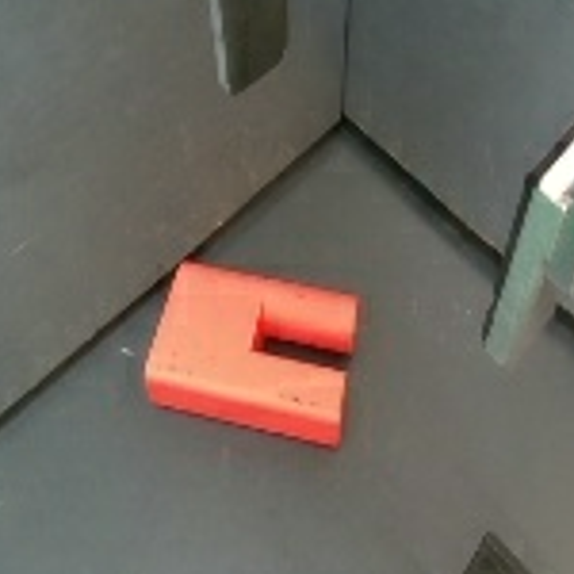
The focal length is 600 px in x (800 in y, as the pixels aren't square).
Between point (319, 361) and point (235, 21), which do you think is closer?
point (235, 21)

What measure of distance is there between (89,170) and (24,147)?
3.3cm

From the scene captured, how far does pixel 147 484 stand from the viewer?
11.96 inches

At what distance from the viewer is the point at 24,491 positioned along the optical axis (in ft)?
1.00

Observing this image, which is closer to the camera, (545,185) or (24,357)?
(545,185)

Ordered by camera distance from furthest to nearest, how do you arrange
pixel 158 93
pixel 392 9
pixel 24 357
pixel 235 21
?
pixel 392 9, pixel 158 93, pixel 24 357, pixel 235 21

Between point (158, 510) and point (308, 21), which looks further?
point (308, 21)

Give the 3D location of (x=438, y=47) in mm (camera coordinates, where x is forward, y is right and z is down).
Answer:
(369, 94, -112)

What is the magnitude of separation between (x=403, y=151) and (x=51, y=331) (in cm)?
22.3

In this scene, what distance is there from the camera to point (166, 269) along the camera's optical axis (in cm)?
35.5

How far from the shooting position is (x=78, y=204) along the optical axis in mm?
332

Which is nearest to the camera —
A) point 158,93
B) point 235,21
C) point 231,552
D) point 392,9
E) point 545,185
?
point 545,185

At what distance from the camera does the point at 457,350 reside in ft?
1.07

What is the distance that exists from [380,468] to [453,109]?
6.80 inches

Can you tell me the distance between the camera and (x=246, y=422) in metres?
0.30

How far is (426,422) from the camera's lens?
0.31 metres

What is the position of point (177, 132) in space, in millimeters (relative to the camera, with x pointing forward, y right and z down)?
(356, -63, -68)

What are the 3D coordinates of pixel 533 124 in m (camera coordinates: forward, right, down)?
(0.335, 0.142, -0.070)

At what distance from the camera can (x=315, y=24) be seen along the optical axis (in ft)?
1.30

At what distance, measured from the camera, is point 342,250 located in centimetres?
36.5

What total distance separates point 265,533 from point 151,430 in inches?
2.95

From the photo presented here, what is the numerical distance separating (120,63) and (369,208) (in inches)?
6.30

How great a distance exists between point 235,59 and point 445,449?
0.20m
